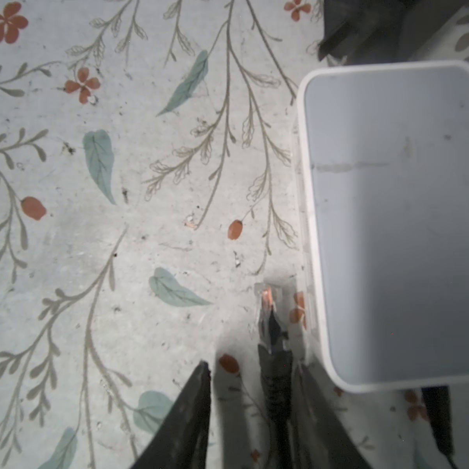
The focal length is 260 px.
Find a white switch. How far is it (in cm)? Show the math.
Position in the image: (414, 223)
Opposite edges: (388, 64), (432, 386)
Span in the image = √((432 - 388)² + (386 - 64)²) = 325 px
True span ≈ 10.3 cm
Depth = focal length · true span / span in the image = 260 · 10.3 / 325 = 8.2 cm
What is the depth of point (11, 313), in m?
0.10
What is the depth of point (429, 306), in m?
0.09
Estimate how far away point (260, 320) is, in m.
0.10
